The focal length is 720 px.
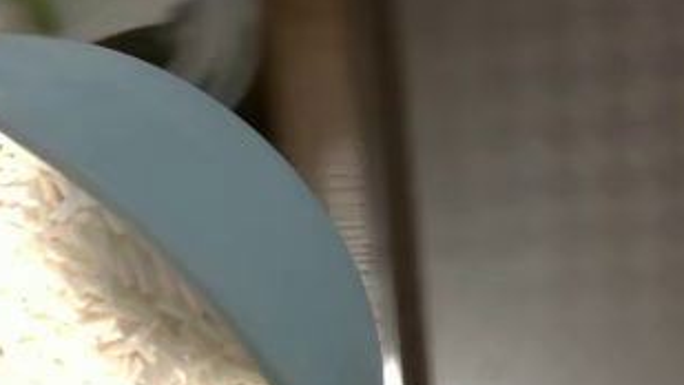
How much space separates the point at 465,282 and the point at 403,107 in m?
0.06

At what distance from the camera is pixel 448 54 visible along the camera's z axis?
0.709ft

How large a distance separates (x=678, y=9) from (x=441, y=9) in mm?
72

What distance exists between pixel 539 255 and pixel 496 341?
33mm

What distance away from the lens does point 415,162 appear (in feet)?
0.74

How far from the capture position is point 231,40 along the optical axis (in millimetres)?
216

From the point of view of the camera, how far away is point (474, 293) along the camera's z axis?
23.6cm

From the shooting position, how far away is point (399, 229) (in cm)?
23.1

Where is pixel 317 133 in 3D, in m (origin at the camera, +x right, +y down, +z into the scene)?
(-0.007, -0.018, 0.223)

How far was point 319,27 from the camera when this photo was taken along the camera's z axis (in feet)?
0.70

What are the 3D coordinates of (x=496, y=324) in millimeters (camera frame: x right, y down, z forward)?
(52, 44, 238)

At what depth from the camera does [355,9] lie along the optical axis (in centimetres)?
21.3

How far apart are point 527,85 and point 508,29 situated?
18 millimetres

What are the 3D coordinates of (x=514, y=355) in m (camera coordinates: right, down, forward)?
(0.058, 0.054, 0.241)

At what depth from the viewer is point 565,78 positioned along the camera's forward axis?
21.7cm

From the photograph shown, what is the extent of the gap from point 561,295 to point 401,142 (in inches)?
2.90

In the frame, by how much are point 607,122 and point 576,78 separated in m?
0.02

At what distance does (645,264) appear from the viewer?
0.23 metres
